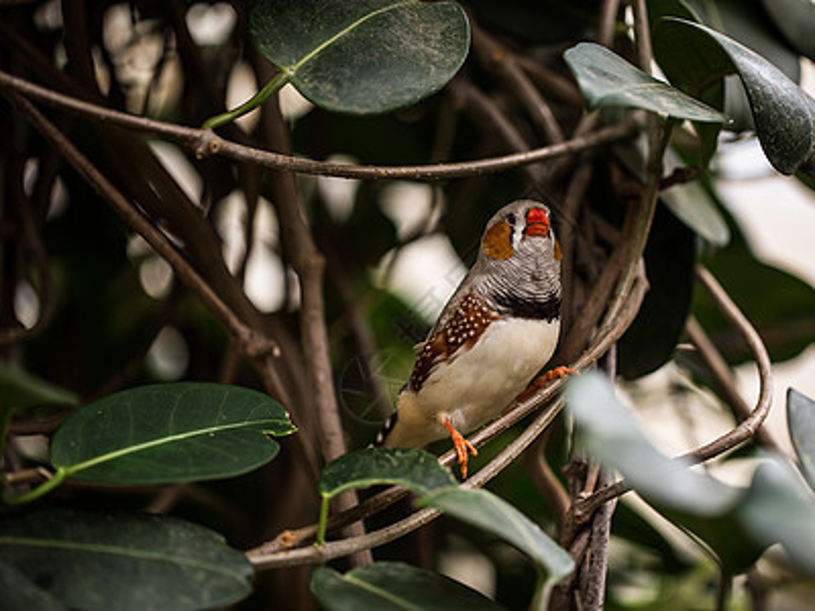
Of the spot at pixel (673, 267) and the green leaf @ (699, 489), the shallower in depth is the green leaf @ (699, 489).
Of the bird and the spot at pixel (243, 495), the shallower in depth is the bird.
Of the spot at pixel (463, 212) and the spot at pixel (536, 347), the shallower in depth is the spot at pixel (536, 347).
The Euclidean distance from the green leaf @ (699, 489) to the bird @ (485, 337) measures 4.8 in.
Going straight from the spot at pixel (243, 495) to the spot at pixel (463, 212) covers 6.4 in.
